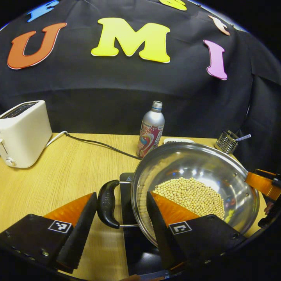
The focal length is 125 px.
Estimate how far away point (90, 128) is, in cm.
56.7
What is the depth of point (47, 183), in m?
0.25
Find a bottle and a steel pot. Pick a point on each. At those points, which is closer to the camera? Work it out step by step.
Bottle: pixel (150, 133), depth ≈ 31.6 cm
Steel pot: pixel (189, 162), depth ≈ 22.7 cm
Compare the depths: 22.7 < 31.6
Closer to the camera: steel pot
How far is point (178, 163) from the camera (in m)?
0.22
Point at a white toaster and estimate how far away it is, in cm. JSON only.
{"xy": [19, 133], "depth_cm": 22.5}
